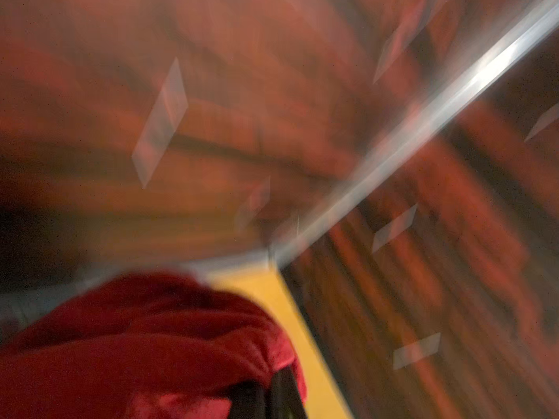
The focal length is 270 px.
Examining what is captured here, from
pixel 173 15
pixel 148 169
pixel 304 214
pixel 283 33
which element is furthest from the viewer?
pixel 304 214

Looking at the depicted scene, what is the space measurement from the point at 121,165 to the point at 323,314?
614mm

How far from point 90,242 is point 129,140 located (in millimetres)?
169

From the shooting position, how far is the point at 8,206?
0.726 feet

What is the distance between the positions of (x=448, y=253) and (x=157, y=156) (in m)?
0.57

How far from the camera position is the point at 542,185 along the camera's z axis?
1.601 feet

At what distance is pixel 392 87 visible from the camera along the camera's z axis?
430mm

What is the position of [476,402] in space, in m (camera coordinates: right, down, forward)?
(0.381, 0.352, 0.541)

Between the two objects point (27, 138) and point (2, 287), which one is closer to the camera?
point (27, 138)

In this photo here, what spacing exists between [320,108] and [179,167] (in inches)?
7.91

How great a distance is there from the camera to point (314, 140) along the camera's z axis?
0.43m

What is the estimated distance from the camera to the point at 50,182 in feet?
0.74

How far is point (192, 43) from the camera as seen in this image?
203 mm

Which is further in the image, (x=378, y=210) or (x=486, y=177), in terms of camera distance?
(x=378, y=210)

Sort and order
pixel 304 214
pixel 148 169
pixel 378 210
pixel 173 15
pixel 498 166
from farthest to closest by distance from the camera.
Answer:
1. pixel 304 214
2. pixel 378 210
3. pixel 498 166
4. pixel 148 169
5. pixel 173 15

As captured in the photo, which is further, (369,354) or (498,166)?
(369,354)

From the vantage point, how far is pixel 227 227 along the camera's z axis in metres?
0.52

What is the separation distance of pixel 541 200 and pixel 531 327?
0.686 feet

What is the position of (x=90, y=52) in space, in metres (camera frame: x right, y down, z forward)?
(-0.126, -0.098, 0.169)

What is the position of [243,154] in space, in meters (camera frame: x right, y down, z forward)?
(-0.049, -0.069, 0.355)

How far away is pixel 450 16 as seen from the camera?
36.8 cm

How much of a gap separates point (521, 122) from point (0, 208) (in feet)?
2.43

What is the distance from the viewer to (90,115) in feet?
0.66
